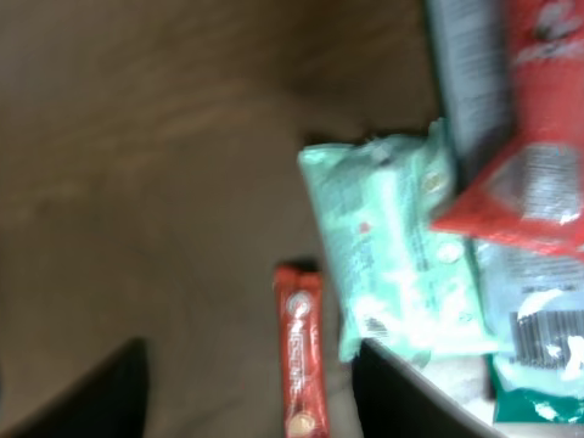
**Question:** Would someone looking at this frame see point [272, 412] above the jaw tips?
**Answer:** no

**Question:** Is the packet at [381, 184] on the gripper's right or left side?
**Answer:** right

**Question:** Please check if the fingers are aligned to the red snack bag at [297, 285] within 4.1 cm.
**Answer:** no

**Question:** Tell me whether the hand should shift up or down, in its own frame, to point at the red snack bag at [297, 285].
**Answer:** down

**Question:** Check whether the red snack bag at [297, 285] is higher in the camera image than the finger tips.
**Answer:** yes

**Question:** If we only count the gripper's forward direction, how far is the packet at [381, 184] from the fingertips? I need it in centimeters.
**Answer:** 12.8

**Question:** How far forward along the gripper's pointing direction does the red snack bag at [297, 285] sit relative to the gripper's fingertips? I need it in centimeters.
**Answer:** 13.7

